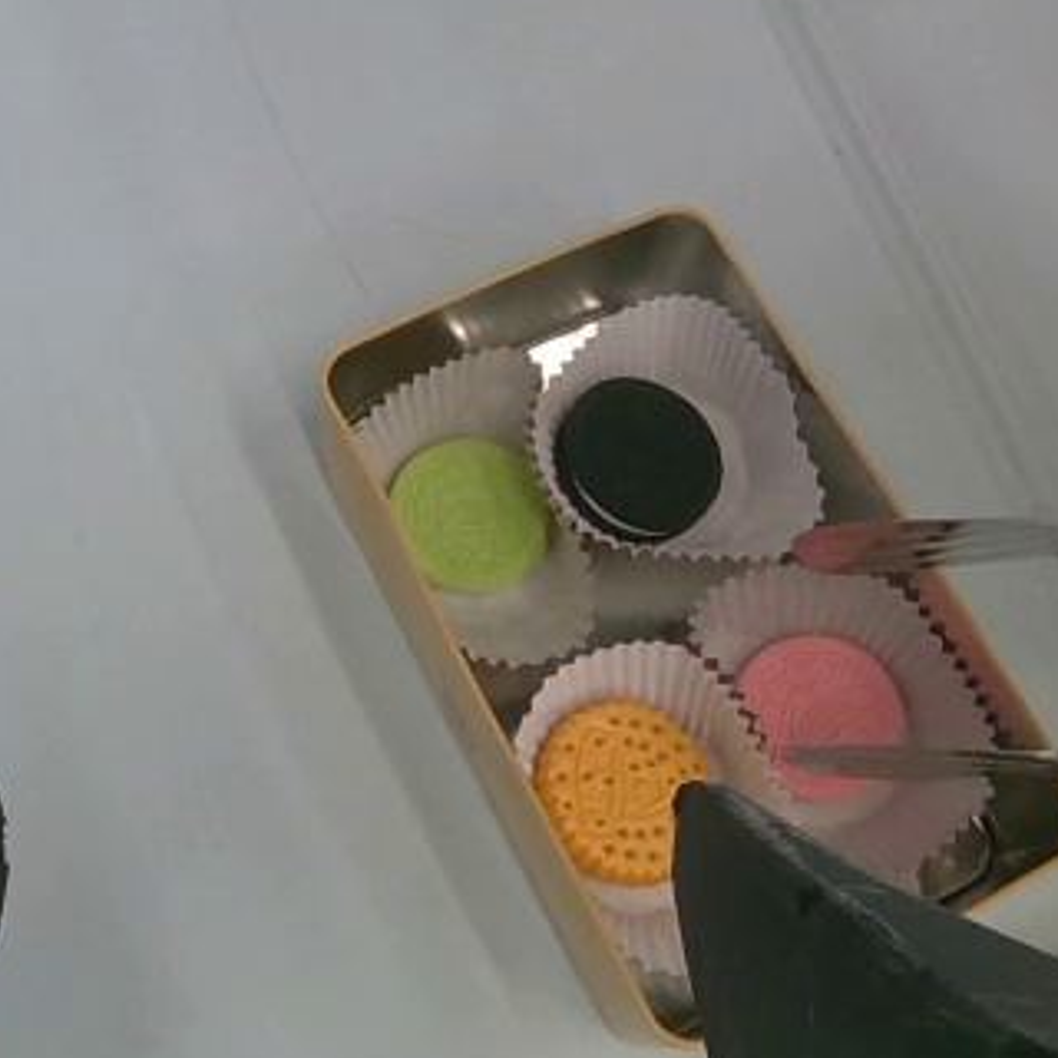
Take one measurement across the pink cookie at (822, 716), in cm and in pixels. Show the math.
Real span ≈ 3.6 cm
Endpoints: (768, 744), (892, 681)
Apparent span = sqrt((892 - 768)^2 + (744 - 681)^2) = 139 px
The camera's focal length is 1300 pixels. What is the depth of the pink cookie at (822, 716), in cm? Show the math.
Depth = focal length * real span / apparent span = 1300 * 3.6 / 139 = 33.7 cm
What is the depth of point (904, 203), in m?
0.393
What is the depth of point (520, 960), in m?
0.331
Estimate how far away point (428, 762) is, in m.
0.346
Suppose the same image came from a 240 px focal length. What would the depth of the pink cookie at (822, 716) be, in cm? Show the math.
Depth = focal length * real span / apparent span = 240 * 3.6 / 139 = 6.2 cm
